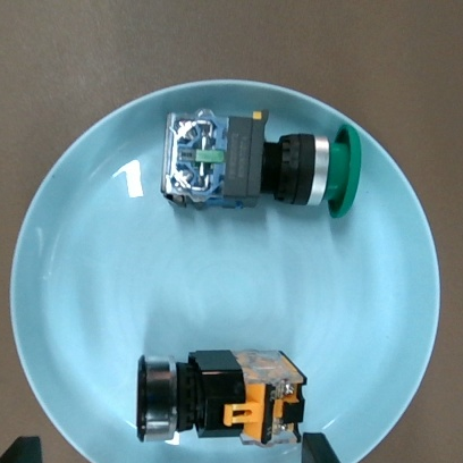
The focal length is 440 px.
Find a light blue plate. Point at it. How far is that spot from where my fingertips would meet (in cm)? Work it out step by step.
Where the fingertips would meet: pixel (174, 443), depth: about 16.4 cm
Light blue plate: pixel (124, 275), depth: about 20.3 cm
Forward = object depth - fingertip depth = 20.3 - 16.4 = 3.9 cm
Right of the fingertips: about -2.6 cm
Down from the fingertips: about -6.3 cm
Distance = sqrt(forward^2 + right^2 + down^2) = sqrt(3.9^2 + (-2.6)^2 + (-6.3)^2) = 7.9 cm
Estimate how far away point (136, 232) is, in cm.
20.2
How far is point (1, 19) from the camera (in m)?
0.199
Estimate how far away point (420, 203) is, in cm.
20.5
